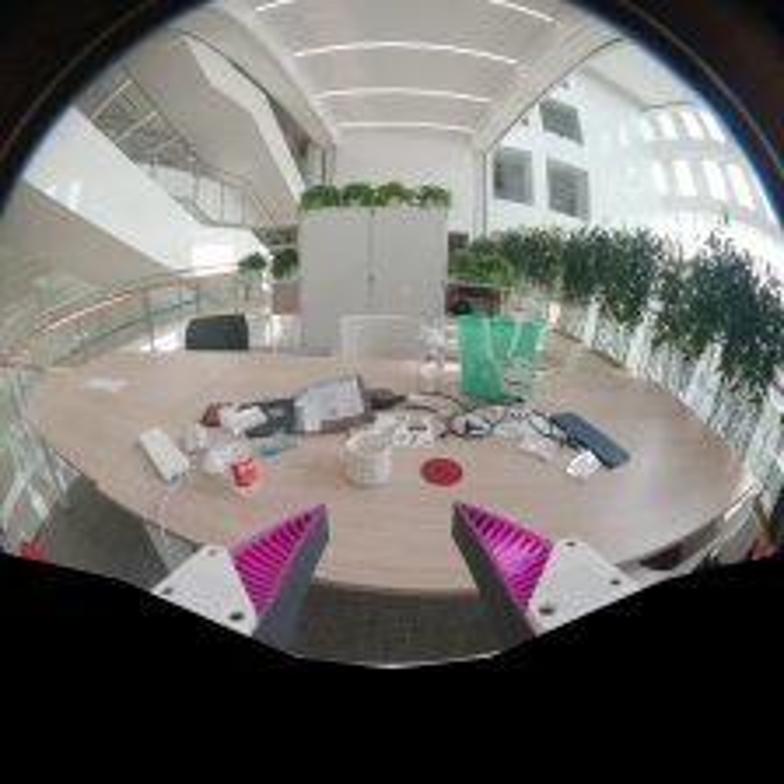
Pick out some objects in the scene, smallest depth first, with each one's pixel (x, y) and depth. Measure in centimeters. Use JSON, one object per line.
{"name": "clear plastic bottle", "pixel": [239, 463], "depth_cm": 49.9}
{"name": "white mug", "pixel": [369, 456], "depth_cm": 54.6}
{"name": "white power strip", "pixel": [155, 442], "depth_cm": 56.9}
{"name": "red round coaster", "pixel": [439, 470], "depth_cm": 62.7}
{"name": "black cable", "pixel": [551, 432], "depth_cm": 75.8}
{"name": "dark blue rectangular case", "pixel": [579, 428], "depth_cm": 76.1}
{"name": "clipboard with paper", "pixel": [337, 404], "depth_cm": 82.5}
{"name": "clear plastic bottle", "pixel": [432, 337], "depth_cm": 86.7}
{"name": "green shopping bag", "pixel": [498, 355], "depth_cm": 87.7}
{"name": "white chair", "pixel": [362, 334], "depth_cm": 131.9}
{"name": "black chair", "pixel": [225, 330], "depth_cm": 160.7}

